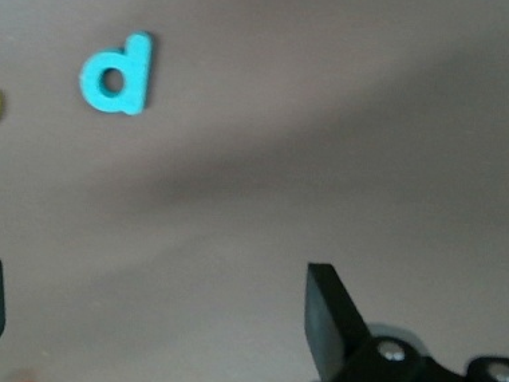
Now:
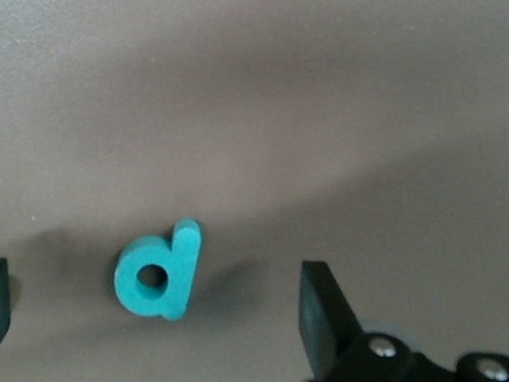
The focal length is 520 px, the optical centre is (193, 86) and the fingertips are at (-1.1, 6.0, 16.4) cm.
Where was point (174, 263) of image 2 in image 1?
[129, 64]
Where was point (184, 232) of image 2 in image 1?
[135, 38]
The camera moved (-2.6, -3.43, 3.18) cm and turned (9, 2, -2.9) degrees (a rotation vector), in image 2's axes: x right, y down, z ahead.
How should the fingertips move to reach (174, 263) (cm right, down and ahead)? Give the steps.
Match in image 1: (129, 64)
Lens distortion: small
Without the rotation = (129, 64) rotated by (-9, -2, 2.9) degrees = (109, 142)
Parallax in y = 142 - 263 = -121 px
Pixels from centre = 142 - 86 = 56 px
Depth = (focal length · move down - pixels from centre · move ahead) / parallax = (520 · (-3.43) - 56 · 3.18) / (-121) = (-1783.6 - 178.08) / (-121) = -1961.68 / (-121) = 16.2 cm
Right of the camera = (x - centre x) · depth / focal length = (174 - 193) · 16.2 / 520 = -0.6 cm
Down from the camera = (y - centre y) · depth / focal length = (263 - 86) · 16.2 / 520 = 5.5 cm
Offset = (right, down, depth) - fingertips = (-0.6, 5.5, 16.2) - (-1.1, 6.0, 16.4) = (0.5, -0.5, -0.2) cm
Would the fingertips close on that exact spot? yes
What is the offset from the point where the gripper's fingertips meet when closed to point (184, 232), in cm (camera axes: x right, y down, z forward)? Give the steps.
Match in image 1: (135, 38)
Lens distortion: small
Without the rotation = (135, 38) rotated by (-9, -2, 2.9) degrees = (117, 116)
Parallax in y = 116 - 232 = -116 px
Pixels from centre = 116 - 86 = 30 px
Depth = (focal length · move down - pixels from centre · move ahead) / parallax = (520 · (-3.43) - 30 · 3.18) / (-116) = (-1783.6 - 95.4) / (-116) = -1879 / (-116) = 16.2 cm
Right of the camera = (x - centre x) · depth / focal length = (184 - 193) · 16.2 / 520 = -0.3 cm
Down from the camera = (y - centre y) · depth / focal length = (232 - 86) · 16.2 / 520 = 4.5 cm
Offset = (right, down, depth) - fingertips = (-0.3, 4.5, 16.2) - (-1.1, 6.0, 16.4) = (0.8, -1.5, -0.2) cm
Would the fingertips close on that exact spot? maybe
